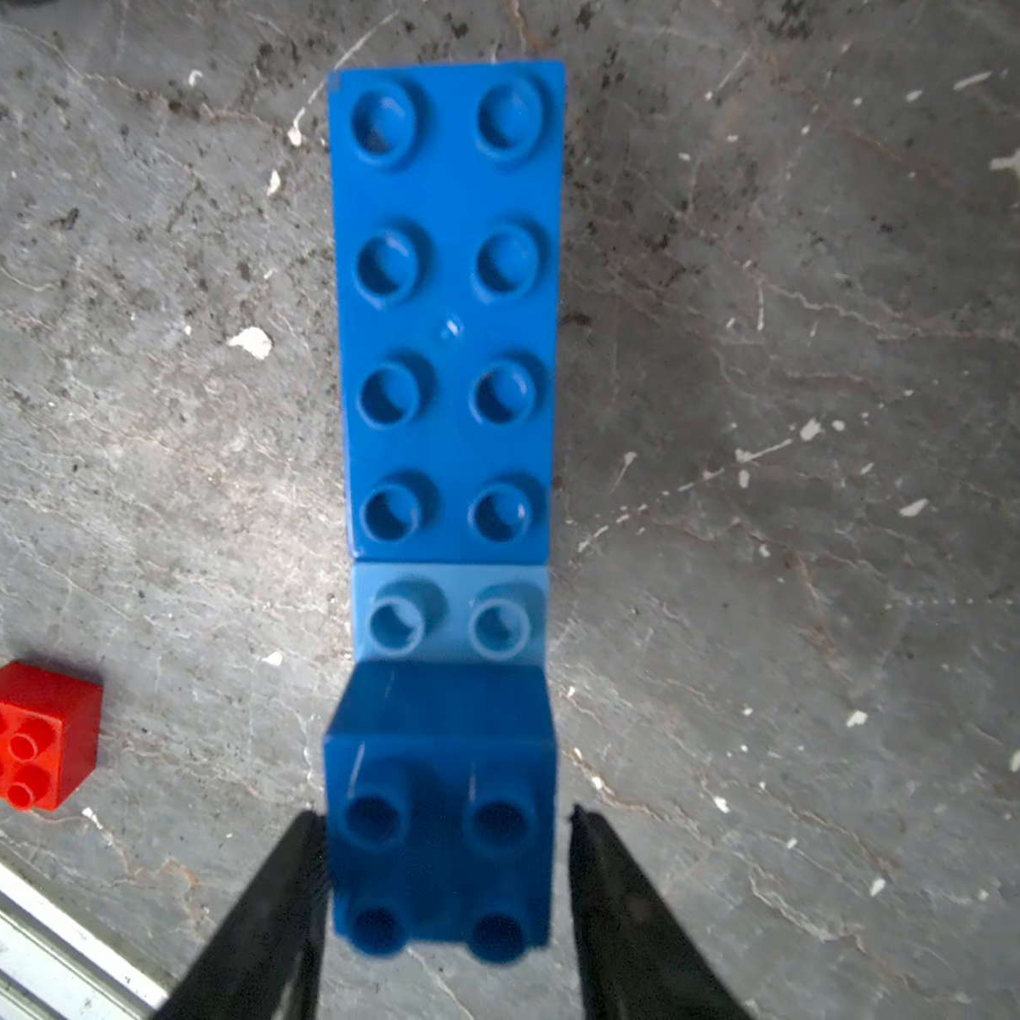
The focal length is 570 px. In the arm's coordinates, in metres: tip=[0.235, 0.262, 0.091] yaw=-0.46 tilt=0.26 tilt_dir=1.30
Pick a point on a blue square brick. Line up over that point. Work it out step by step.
Blue square brick: at (438, 847)
Where the gripper would land: (461, 837)
Offset right in the picture ~ -0.003 m
Offset up in the picture ~ 0.009 m
Picture right, in the arm's axes = (cos(yaw), sin(yaw)) = (cos(-0.46), sin(-0.46)) = (0.896, -0.444)
Picture up, in the arm's axes = (-sin(yaw), cos(yaw)) = (0.444, 0.896)
Move = offset right * picture right + offset up * picture up = -0.003 * (0.896, -0.444) + 0.009 * (0.444, 0.896) = (0.001, 0.009) m
New position = tip + move = (0.235, 0.262) + (0.001, 0.009) = (0.236, 0.271) m
Length of the move = sqrt(0.001**2 + 0.009**2) = 0.009 m
Lined up before the move (within 0.02 m)? 0.009 < 0.02, so yes
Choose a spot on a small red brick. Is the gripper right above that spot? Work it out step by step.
Small red brick: at (30, 737)
Where the gripper would land: (461, 837)
Offset right in the picture ~ -0.128 m
Offset up in the picture ~ -0.027 m (measured in the arm's xy plane; from this camera angle, the point appears above the landing spot)
Picture right, in the arm's axes = (cos(yaw), sin(yaw)) = (cos(-0.46), sin(-0.46)) = (0.896, -0.444)
Picture up, in the arm's axes = (-sin(yaw), cos(yaw)) = (0.444, 0.896)
Move = offset right * picture right + offset up * picture up = -0.128 * (0.896, -0.444) + (-0.027) * (0.444, 0.896) = (-0.127, 0.033) m
New position = tip + move = (0.235, 0.262) + (-0.127, 0.033) = (0.108, 0.295) m
Length of the move = sqrt((-0.127)**2 + 0.033**2) = 0.131 m
Lined up (within 0.02 m)? 0.131 >= 0.02, so no
